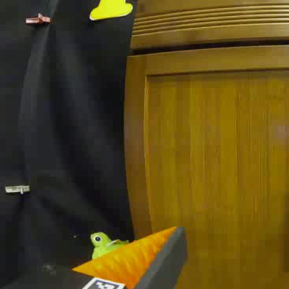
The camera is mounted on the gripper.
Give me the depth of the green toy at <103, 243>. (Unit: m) 0.540 metres.
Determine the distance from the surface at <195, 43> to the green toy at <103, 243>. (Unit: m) It's about 0.497 metres.
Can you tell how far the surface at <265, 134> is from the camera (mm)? It's about 285 millimetres away.
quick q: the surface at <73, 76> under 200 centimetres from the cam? Yes
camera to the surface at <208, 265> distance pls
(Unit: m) Approximately 0.340 metres.
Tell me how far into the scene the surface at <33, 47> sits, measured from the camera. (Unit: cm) About 90.8 centimetres.
